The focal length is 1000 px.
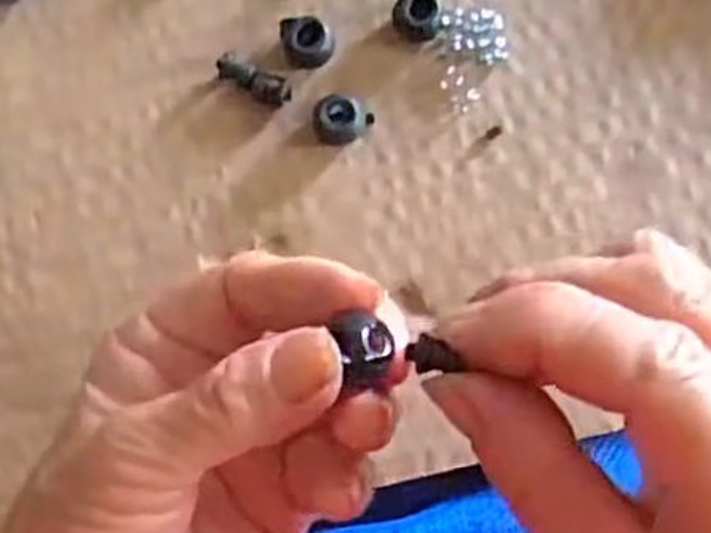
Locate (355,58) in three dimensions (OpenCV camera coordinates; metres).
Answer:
(-0.001, -0.064, 0.314)

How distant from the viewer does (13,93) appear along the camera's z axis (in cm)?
31.5

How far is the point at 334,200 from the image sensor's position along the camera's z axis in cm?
31.0

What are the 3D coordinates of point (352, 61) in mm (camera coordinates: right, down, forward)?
(-2, -63, 314)

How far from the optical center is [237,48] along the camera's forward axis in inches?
12.41

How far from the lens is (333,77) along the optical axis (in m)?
0.312

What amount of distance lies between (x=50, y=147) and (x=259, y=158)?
0.220 feet

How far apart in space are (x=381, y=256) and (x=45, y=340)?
0.108 meters

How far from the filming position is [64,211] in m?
0.310

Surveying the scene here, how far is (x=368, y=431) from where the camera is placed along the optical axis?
0.223 metres

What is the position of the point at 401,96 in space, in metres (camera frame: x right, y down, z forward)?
(0.013, -0.052, 0.314)

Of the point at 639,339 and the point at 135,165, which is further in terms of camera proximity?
the point at 135,165

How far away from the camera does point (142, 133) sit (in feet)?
1.028

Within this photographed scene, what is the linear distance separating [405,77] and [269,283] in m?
0.110

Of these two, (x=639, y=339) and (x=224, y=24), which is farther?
(x=224, y=24)

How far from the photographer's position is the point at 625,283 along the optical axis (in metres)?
0.199

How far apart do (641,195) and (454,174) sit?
0.055 m

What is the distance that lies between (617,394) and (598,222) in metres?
0.131

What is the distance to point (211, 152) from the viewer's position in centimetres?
31.4
